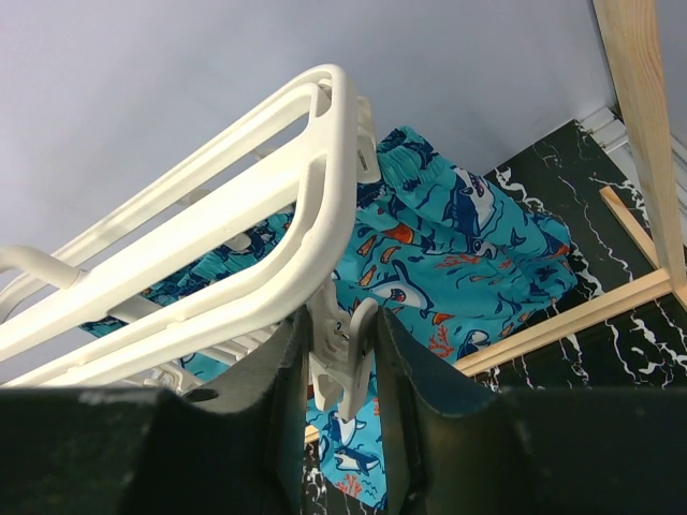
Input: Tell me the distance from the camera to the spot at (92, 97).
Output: Roughly 16.7 in from the viewpoint.
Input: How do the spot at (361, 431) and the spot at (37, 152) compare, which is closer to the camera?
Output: That's the spot at (37, 152).
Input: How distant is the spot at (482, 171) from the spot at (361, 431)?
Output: It's about 16.6 in.
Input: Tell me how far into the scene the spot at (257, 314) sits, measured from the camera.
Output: It's 4.9 in away.
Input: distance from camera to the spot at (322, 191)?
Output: The camera is 5.5 in from the spot at (322, 191).
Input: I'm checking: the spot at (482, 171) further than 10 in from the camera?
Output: Yes.
